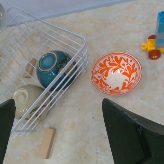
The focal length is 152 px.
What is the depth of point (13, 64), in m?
0.610
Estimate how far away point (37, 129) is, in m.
0.440
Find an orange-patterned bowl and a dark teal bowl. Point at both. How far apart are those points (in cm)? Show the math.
Orange-patterned bowl: at (116, 72), depth ~ 40.1 cm
Dark teal bowl: at (55, 67), depth ~ 39.6 cm
Offset in the image plane ~ 16.0 cm
Depth offset = 40.1 - 39.6 = 0.5 cm
Straight-line distance = sqrt(offset in the image plane**2 + depth offset**2) = sqrt(16.0**2 + 0.5**2) = 16.0 cm
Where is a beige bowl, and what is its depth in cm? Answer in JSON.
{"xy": [26, 97], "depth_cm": 39.5}
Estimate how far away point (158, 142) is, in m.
0.064
